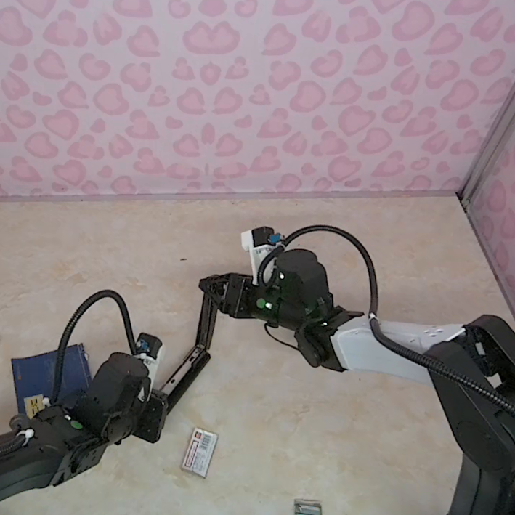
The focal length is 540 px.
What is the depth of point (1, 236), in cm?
117.0
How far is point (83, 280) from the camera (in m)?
1.088
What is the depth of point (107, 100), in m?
1.072
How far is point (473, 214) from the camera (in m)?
1.265
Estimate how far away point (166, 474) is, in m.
0.848
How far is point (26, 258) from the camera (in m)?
1.124
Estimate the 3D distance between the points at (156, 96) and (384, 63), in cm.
43.6
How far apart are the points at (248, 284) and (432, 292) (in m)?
0.461
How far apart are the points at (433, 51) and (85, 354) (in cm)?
84.4
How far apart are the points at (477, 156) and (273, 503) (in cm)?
86.0
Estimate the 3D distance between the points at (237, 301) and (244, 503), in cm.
30.8
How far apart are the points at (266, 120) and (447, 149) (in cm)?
41.2
